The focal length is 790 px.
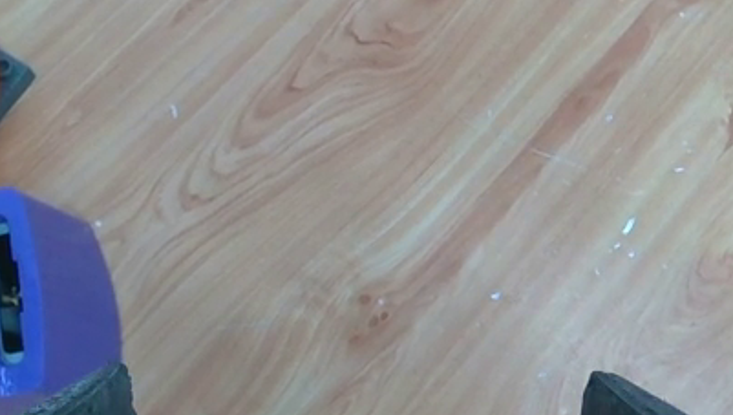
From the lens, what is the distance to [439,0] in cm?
40.4

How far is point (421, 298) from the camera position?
0.352m

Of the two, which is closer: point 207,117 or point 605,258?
point 605,258

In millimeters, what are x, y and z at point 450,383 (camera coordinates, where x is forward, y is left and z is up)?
(339, -37, -77)

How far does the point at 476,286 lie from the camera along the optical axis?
354 mm

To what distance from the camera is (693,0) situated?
40.4 cm

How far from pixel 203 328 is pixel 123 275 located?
0.147 ft

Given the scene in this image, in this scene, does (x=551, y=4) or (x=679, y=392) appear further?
(x=551, y=4)

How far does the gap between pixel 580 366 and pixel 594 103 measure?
0.127m

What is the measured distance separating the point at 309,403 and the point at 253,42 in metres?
0.177

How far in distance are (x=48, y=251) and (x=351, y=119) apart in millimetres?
151

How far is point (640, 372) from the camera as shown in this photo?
13.40 inches

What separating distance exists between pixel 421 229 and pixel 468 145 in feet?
0.156

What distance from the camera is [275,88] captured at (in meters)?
0.387

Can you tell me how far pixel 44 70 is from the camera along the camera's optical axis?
15.39 inches

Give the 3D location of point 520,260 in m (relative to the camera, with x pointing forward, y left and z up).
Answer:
(0.358, -0.069, -0.024)

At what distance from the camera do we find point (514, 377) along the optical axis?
0.340 meters

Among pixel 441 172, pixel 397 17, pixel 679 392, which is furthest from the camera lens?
pixel 397 17

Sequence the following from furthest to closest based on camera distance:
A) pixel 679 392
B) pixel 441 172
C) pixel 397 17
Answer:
pixel 397 17 > pixel 441 172 > pixel 679 392

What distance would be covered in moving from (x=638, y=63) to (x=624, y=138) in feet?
0.133

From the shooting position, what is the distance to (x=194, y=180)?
0.371 metres

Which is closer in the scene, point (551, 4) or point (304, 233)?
point (304, 233)

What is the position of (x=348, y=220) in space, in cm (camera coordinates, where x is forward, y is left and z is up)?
(36.5, 0.8, -0.7)
